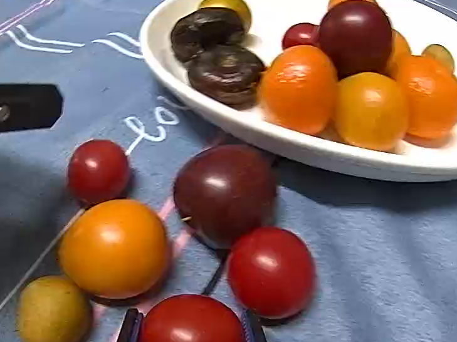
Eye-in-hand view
Given the location of the dark plum near (225, 194), the move that brings the yellow-green fruit near (52, 316) there in camera terms is 6 cm to the right, 4 cm up and 1 cm forward.
Carrying the yellow-green fruit near (52, 316) to the red tomato near (191, 341) means a horizontal move to the right in the frame.
The way the dark plum near (225, 194) must go, vertically in the frame, to land at the red tomato near (191, 341) is down.
